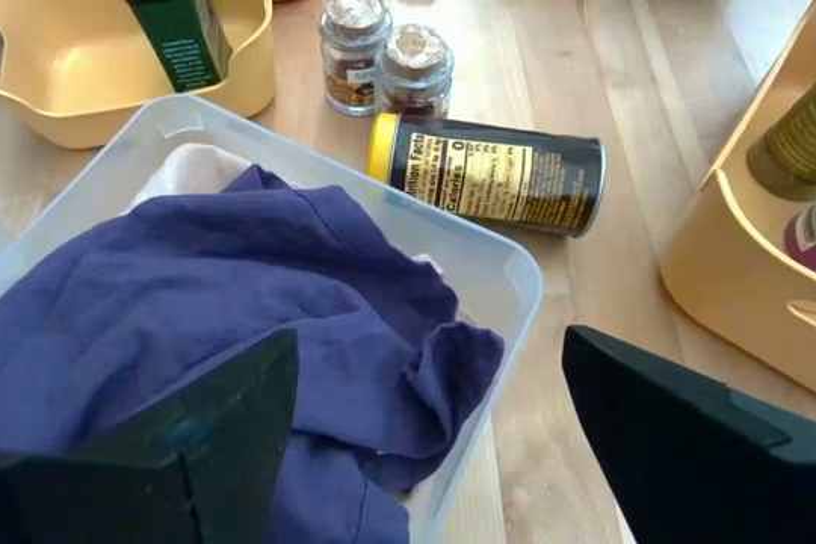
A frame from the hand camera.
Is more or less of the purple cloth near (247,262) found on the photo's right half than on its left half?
less
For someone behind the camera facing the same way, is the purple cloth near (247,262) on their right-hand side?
no
